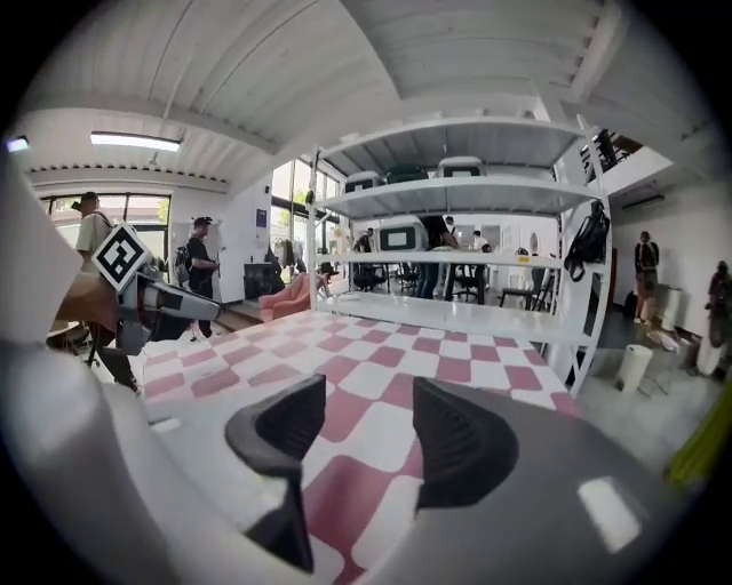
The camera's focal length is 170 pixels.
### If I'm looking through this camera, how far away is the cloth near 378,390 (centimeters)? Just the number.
34.7

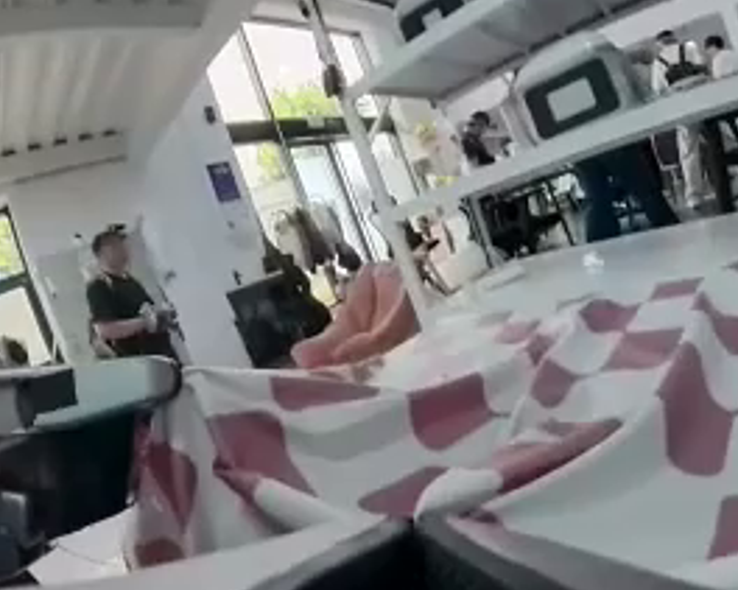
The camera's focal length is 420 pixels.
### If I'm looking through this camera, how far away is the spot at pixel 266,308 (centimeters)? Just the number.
465.5

